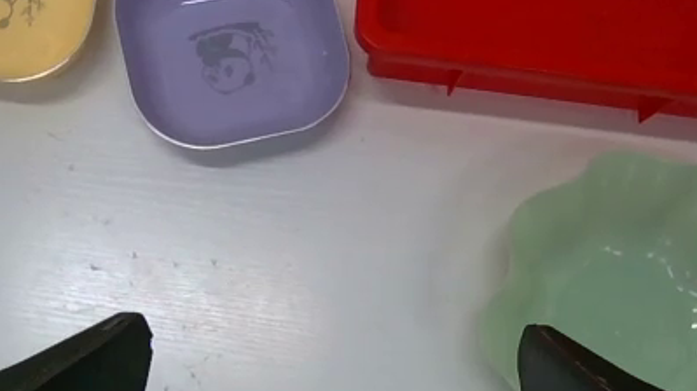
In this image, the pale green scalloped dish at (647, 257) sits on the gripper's right.
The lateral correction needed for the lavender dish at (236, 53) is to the left.
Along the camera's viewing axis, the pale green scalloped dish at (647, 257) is 48.7 centimeters out.
